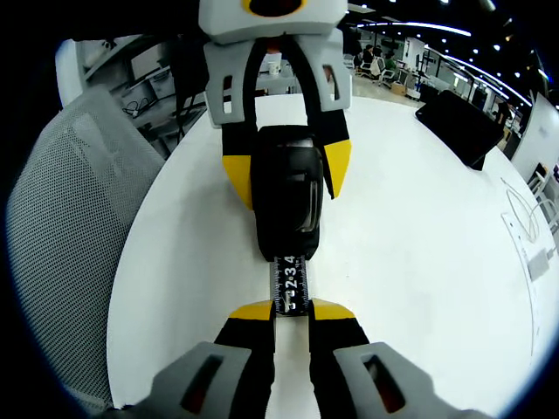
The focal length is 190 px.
estimated 3D distance, the case at 288,196 to the numbered blade at 290,281 (inches): 2.4
the case at 288,196 distance from viewpoint (inches): 4.1
direct distance point 148,120–point 166,298 (inches): 50.1
